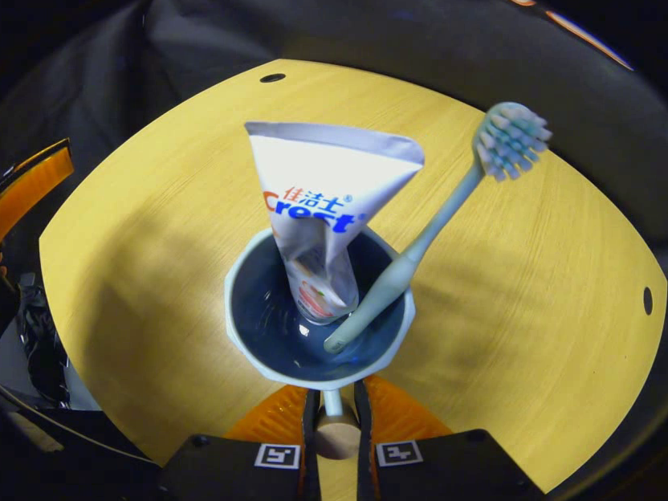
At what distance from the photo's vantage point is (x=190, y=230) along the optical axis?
0.826 feet

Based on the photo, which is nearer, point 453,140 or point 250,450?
point 250,450

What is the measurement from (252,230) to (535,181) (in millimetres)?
358

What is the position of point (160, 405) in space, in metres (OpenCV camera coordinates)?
(-0.182, 0.178, 0.171)

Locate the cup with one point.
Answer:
(247, 323)

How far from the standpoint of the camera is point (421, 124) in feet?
0.987

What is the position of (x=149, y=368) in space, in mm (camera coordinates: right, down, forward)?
(-195, 135, 190)

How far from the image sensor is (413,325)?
19.8 cm

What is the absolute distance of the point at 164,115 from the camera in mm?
379

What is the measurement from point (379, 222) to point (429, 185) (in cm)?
7.9

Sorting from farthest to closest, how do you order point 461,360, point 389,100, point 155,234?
point 389,100, point 155,234, point 461,360

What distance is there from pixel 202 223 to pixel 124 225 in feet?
0.484

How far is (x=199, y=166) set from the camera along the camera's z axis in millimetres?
292

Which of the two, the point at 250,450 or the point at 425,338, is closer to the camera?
the point at 250,450

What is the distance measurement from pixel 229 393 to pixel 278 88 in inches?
20.01

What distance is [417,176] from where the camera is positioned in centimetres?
26.1

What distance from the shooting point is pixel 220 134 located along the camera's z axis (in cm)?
31.7

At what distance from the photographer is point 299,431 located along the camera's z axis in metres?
0.070
